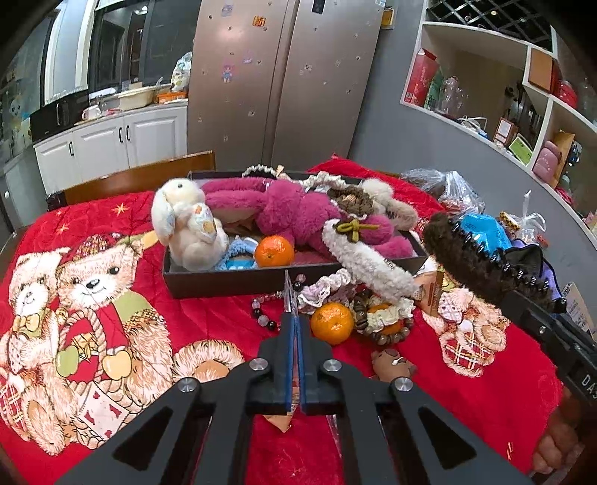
<question>Who is nearer to the camera, the spot at (188, 102) or the spot at (337, 104)?
1) the spot at (188, 102) 2) the spot at (337, 104)</question>
<answer>1</answer>
<question>For the log: distance between the spot at (294, 416) and the spot at (188, 102)?
1) 116 cm 2) 79 cm</question>
<answer>1</answer>
<question>how far is it the spot at (248, 350) to the spot at (358, 155)
1) 65 cm 2) 32 cm 3) 133 cm 4) 15 cm</question>
<answer>3</answer>
